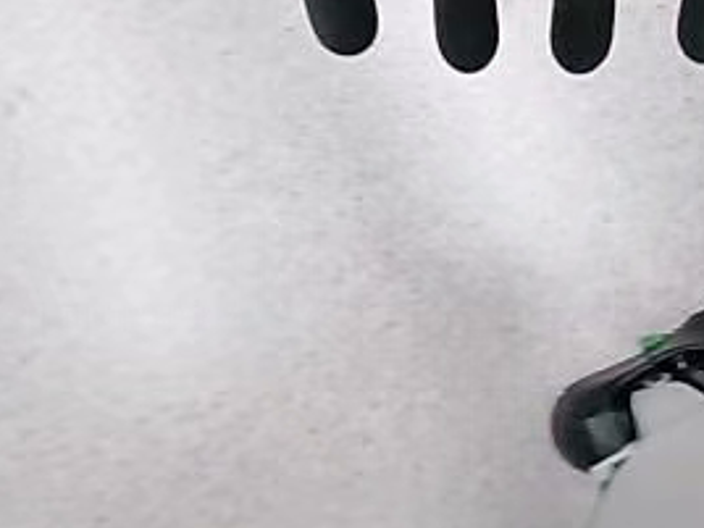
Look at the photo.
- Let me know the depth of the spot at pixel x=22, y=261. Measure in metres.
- 0.544 m.
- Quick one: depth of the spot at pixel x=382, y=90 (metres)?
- 0.516 m.
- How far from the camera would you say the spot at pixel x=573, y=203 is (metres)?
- 0.477 m.
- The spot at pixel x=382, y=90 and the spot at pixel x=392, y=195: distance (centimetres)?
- 6.6 cm.
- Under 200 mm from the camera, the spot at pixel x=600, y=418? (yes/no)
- No.
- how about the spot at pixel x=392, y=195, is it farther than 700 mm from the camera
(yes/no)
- No.
